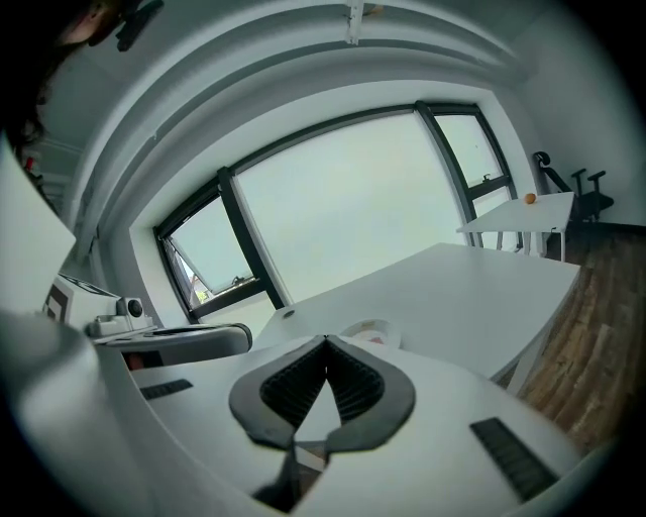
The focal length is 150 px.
Depth check: which is nearer the camera, the spot at (450, 183) or the plate?
plate
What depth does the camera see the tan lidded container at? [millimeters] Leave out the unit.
tan lidded container not found
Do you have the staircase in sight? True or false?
false
